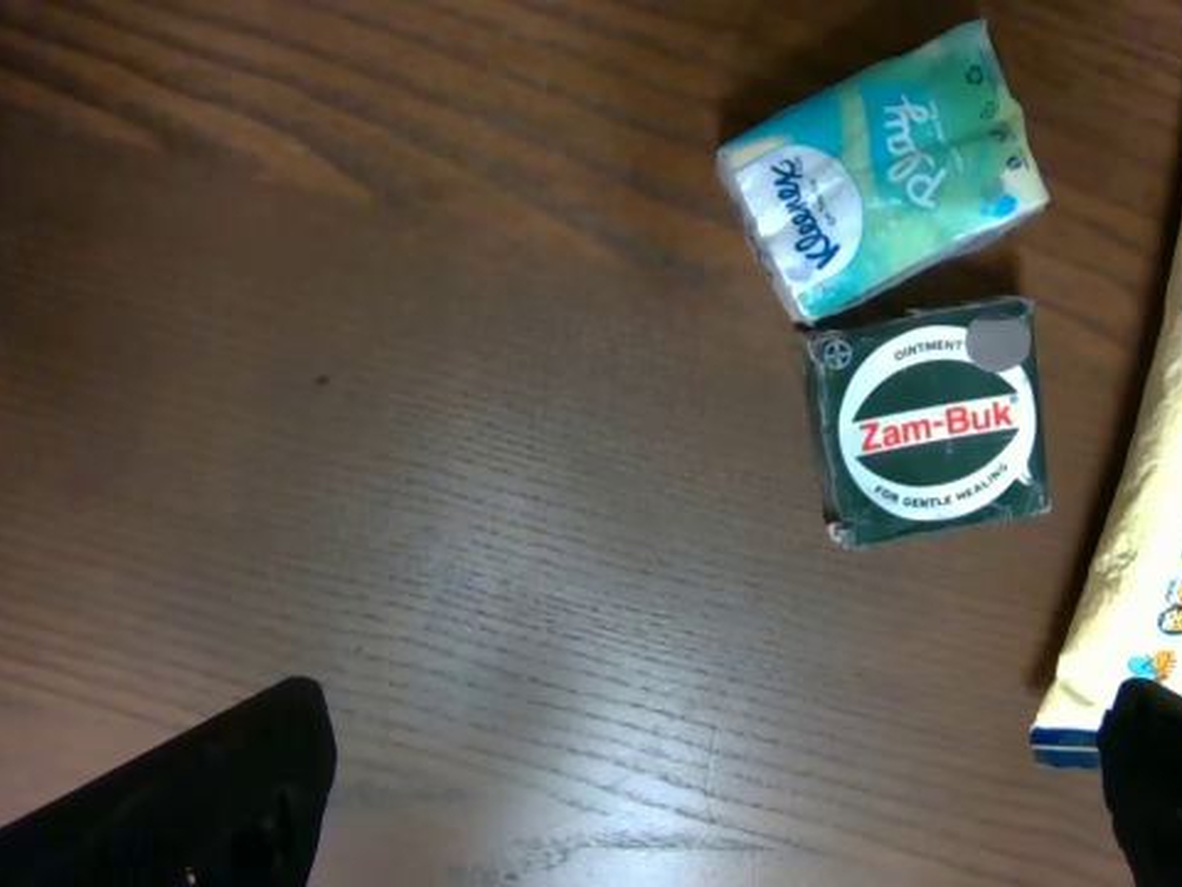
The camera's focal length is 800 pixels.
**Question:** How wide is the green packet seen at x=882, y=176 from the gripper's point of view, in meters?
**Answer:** 0.05 m

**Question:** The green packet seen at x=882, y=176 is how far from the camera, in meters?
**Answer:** 0.20 m

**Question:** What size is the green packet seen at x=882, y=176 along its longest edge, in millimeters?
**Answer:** 76 mm

